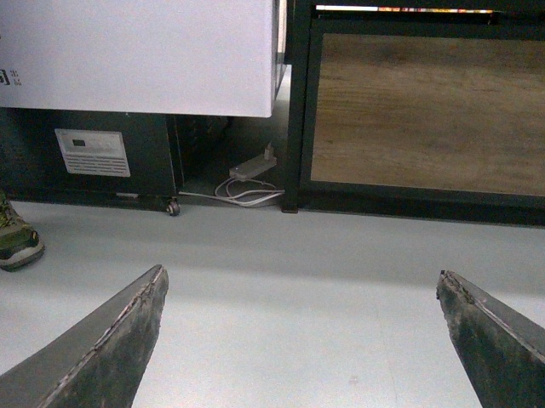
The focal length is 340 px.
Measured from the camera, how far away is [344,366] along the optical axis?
25.79 inches

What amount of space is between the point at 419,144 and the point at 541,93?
0.305 m

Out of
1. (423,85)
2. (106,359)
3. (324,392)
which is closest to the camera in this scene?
(106,359)

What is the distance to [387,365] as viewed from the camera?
25.75 inches

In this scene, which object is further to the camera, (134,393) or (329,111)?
(329,111)

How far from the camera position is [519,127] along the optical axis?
0.896 meters

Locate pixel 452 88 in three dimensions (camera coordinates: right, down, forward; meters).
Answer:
(0.460, -0.303, 0.857)

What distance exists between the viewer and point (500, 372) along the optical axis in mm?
77

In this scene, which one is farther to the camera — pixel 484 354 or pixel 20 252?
pixel 20 252

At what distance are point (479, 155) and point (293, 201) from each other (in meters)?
0.550

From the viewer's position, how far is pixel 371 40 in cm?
83.1

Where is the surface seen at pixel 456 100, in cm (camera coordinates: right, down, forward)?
(47.9, -27.7, 87.3)

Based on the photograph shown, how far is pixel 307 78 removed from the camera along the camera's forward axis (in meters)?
0.886

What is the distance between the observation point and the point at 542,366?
6.6cm

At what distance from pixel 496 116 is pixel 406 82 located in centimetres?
26.3

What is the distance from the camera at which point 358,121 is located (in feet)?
3.027

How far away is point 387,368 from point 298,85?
69.9 centimetres

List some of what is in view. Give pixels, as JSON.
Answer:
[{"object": "shoe", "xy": [15, 242]}]
